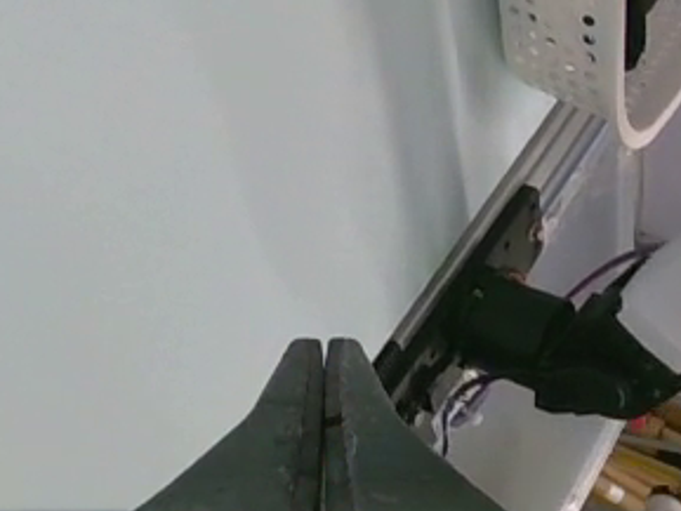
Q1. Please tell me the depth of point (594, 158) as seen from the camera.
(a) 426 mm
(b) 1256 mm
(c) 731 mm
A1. (c) 731 mm

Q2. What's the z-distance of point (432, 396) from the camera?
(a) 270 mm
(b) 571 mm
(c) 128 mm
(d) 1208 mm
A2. (b) 571 mm

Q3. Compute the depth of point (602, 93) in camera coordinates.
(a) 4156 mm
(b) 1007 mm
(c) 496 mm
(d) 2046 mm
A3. (c) 496 mm

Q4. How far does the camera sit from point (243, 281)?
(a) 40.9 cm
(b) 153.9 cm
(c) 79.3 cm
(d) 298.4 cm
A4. (a) 40.9 cm

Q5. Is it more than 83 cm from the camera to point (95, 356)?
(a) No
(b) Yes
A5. (a) No

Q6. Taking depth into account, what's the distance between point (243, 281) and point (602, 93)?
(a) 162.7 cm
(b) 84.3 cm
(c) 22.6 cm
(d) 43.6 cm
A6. (c) 22.6 cm

